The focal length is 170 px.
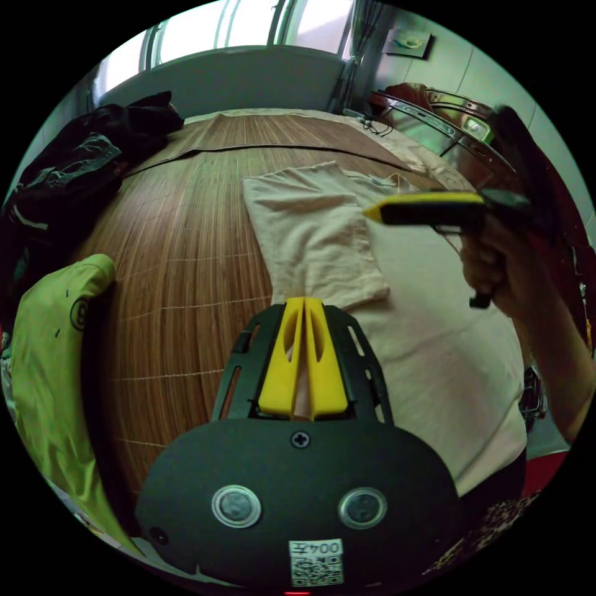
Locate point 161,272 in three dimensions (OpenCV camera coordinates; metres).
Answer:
(-0.306, -0.070, 0.314)

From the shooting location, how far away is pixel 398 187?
2.079ft

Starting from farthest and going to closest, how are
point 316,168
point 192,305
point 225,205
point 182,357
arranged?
1. point 316,168
2. point 225,205
3. point 192,305
4. point 182,357

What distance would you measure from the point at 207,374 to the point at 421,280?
0.548 metres

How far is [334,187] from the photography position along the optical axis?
519 mm

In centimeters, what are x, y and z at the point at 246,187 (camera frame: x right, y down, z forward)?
(-15.2, -33.1, 42.3)

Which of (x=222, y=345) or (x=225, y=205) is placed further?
(x=225, y=205)

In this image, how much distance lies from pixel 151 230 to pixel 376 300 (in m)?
0.623

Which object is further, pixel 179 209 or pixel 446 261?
pixel 446 261

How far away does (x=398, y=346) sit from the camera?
12.84 inches

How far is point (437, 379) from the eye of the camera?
0.994 feet

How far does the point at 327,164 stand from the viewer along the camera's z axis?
1.822ft

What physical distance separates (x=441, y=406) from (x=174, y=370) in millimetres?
555

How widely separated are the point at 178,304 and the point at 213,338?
3.98 inches

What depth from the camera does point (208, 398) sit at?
0.243 metres

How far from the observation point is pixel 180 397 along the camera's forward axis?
229 millimetres

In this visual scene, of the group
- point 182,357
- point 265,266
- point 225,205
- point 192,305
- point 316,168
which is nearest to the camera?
point 182,357

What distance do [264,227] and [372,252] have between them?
27.8 cm

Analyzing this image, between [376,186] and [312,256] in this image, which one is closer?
[312,256]

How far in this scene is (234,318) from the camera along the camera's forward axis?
1.015 ft

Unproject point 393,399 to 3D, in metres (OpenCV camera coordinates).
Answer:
(0.183, 0.185, 0.279)

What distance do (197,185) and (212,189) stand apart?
2.76 inches

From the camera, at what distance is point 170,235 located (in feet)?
1.170
